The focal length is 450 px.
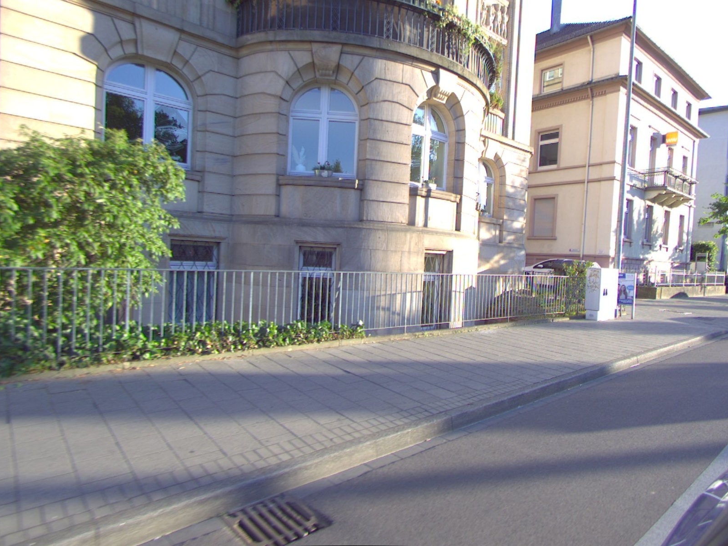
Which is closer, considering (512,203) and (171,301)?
(171,301)

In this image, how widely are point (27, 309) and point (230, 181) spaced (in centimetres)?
527

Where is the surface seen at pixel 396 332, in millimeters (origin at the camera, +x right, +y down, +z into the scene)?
(559, 975, 7649)

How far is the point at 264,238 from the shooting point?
9.03 metres

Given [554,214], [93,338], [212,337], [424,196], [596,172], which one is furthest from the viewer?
[554,214]

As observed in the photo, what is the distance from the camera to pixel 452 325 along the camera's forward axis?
10438mm

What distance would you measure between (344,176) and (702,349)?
7.56m

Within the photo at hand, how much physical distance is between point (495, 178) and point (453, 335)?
9464 mm

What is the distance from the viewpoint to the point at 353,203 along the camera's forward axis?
29.9 feet

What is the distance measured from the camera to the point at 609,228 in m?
22.0

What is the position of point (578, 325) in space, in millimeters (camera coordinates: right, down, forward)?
(4883, 1137, 10382)

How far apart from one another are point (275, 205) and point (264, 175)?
627 millimetres

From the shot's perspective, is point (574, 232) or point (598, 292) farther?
point (574, 232)

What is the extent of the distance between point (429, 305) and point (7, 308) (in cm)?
818

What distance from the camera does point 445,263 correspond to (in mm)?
10329

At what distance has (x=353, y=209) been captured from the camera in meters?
9.12

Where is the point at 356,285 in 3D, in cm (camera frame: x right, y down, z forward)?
(-16, 25, 903)

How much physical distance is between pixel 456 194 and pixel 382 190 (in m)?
2.08

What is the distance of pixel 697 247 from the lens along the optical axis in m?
33.2

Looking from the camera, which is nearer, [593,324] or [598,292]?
[593,324]

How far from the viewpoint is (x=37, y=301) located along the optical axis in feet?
16.0

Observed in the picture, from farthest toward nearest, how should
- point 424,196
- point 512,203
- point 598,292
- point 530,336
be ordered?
point 512,203 → point 598,292 → point 424,196 → point 530,336

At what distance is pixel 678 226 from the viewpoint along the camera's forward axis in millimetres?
27877
